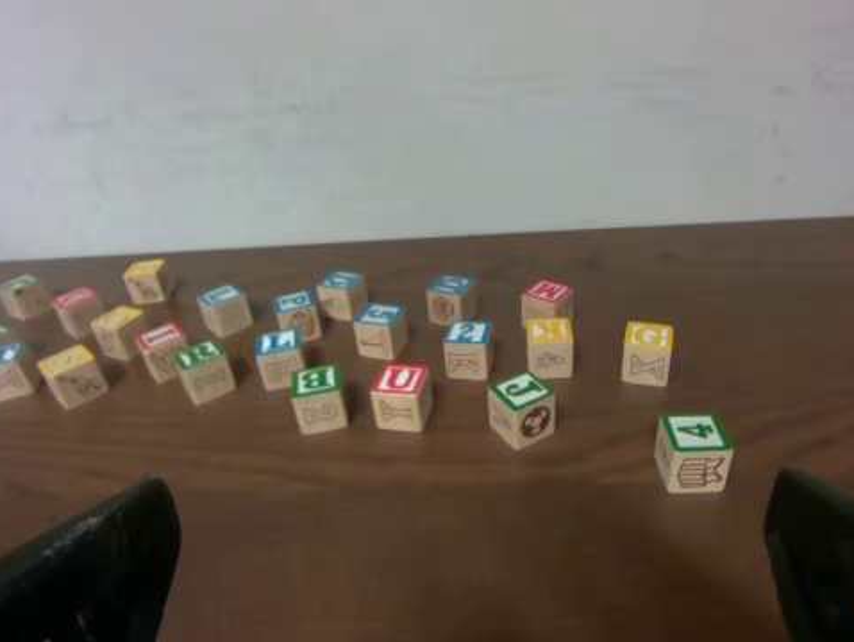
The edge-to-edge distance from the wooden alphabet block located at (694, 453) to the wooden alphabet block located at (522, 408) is 5.9cm.
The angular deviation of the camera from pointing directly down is 59°.
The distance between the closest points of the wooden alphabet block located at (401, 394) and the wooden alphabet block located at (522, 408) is 3.7cm.
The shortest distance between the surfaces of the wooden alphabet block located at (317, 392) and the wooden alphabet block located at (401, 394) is 1.8cm.
